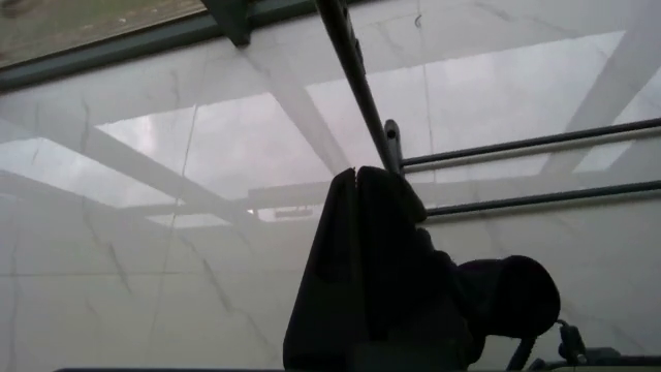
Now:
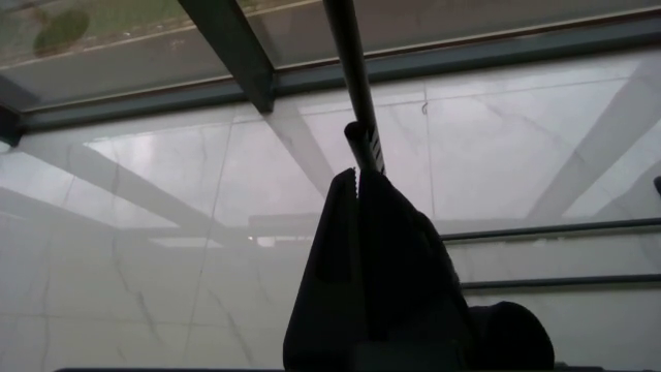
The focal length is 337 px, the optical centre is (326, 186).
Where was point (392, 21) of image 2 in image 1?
out of view
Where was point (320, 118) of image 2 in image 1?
[299, 46]
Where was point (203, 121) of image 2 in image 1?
[176, 62]
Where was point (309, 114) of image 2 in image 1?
[287, 43]
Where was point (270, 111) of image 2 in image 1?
[246, 43]
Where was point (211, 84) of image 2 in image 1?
[183, 21]
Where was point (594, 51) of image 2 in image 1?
out of view
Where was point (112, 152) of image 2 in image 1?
[81, 108]
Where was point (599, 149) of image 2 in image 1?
[629, 41]
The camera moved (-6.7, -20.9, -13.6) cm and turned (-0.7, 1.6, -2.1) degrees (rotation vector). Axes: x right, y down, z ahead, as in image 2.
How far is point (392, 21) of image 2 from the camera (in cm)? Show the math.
Match in image 1: out of view, so can't triangulate
Depth ≈ 97.2 cm
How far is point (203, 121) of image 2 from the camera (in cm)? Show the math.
Match in image 1: (176, 62)
Lens distortion: small
Corrected for the turn = (176, 62) rotated by (0.7, -1.6, 2.1) degrees = (169, 50)
Shift in y = 50 − 121 = -71 px
Pixels from centre = 50 − 186 = -136 px
Depth = (focal length × move down − pixels from centre × move ahead) ÷ shift = (337 × (-20.9) − (-136) × (-13.6)) ÷ (-71) = (-7043.3 − 1849.6) ÷ (-71) = -8892.9 ÷ (-71) = 125.3 cm
